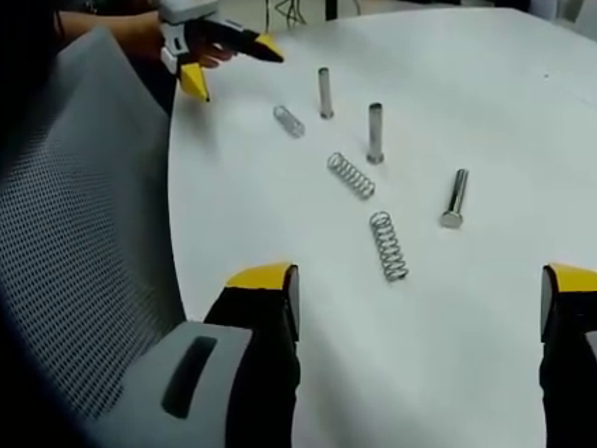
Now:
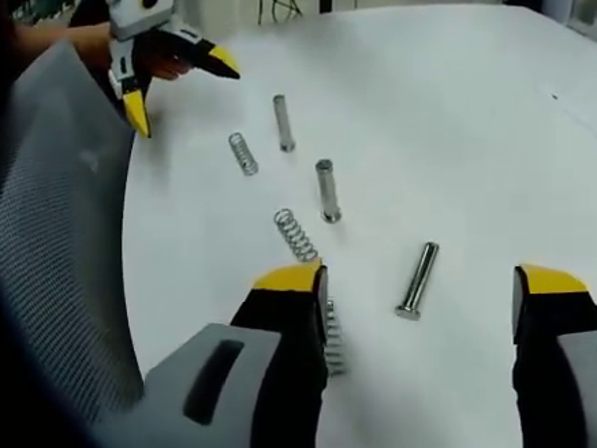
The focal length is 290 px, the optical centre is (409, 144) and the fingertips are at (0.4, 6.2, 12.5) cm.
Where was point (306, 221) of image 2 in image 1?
[356, 162]
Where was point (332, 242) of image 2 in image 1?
[379, 177]
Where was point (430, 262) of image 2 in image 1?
[464, 181]
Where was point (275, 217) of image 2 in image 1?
[327, 162]
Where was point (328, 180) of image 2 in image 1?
[377, 124]
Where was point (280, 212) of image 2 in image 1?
[332, 156]
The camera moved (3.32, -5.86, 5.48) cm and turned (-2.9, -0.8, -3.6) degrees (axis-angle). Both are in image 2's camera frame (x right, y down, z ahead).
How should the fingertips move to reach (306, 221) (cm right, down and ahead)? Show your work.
Same point in image 1: (356, 162)
Lens distortion: small
With the camera's turn undone = (356, 162) rotated by (2.9, 0.8, 3.6) degrees = (360, 144)
Parallax in y = 144 - 221 = -77 px
Pixels from centre = 144 - 144 = 0 px
Depth = (focal length * move down - pixels from centre * move ahead) / parallax = (290 * (-5.86) - 0 * 5.48) / (-77) = (-1699.4 - 0) / (-77) = -1699.4 / (-77) = 22.1 cm
Right of the camera ≈ -8.4 cm
Down from the camera ≈ 6.3 cm
From the fingertips = (right, down, depth) - fingertips = (-8.4, 6.3, 22.1) - (0.4, 6.2, 12.5) = (-8.8, 0.1, 9.6) cm
Is that point where the fingertips would close? no
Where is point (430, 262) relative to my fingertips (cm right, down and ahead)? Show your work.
Same point in image 1: (464, 181)
Lens distortion: too large to triangulate
Estimated depth ≈ 19.1 cm
Right of the camera ≈ 1.4 cm
Down from the camera ≈ 8.2 cm
From the fingertips = (right, down, depth) - fingertips = (1.4, 8.2, 19.1) - (0.4, 6.2, 12.5) = (1.0, 2.0, 6.6) cm
Is that point where the fingertips would close? no
